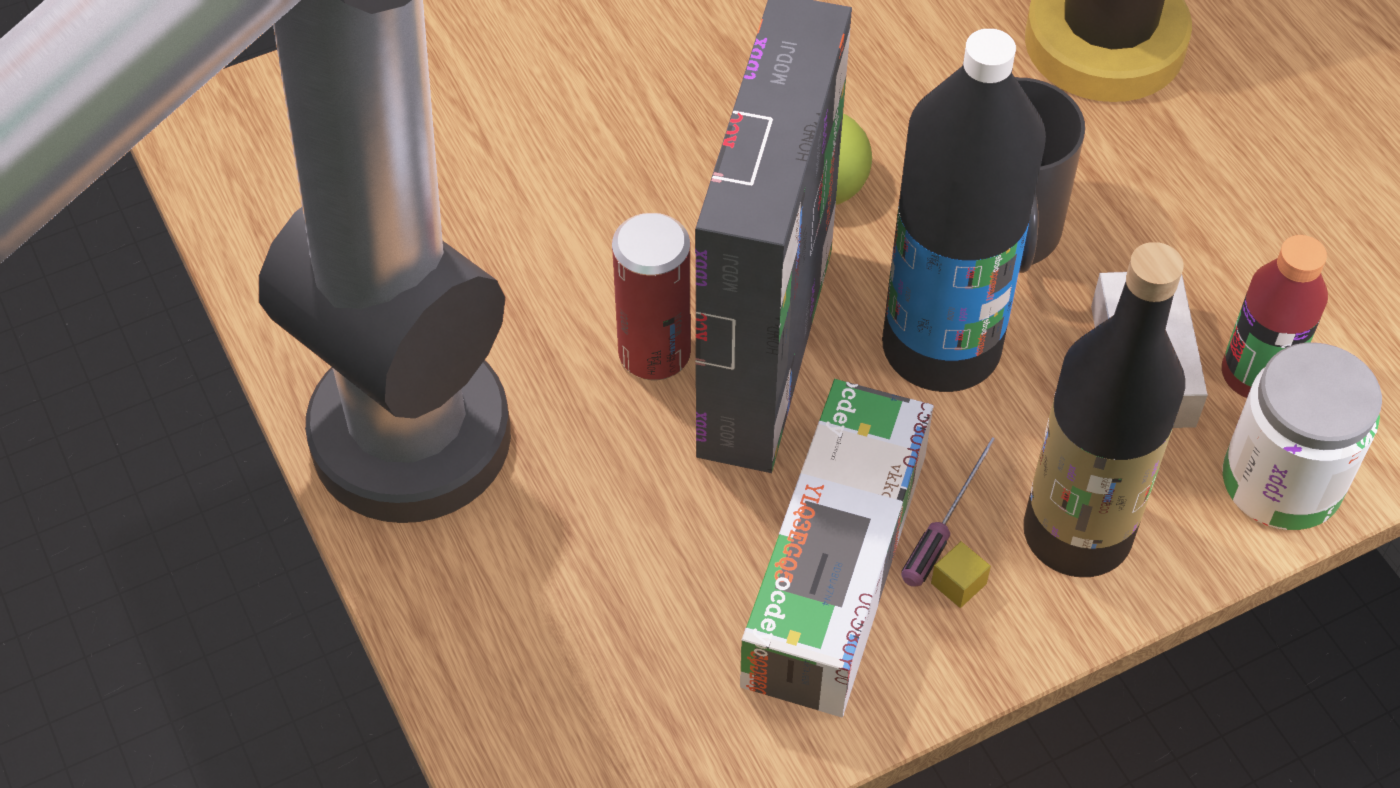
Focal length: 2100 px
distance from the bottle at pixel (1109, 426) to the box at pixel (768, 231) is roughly 0.24 metres
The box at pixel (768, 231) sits 1.26 metres from the camera.
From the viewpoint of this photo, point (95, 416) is 2.40 metres away.
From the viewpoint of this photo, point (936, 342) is 1.46 metres away.
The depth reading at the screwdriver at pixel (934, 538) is 1.43 metres.
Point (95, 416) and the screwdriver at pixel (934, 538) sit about 1.29 metres from each other.
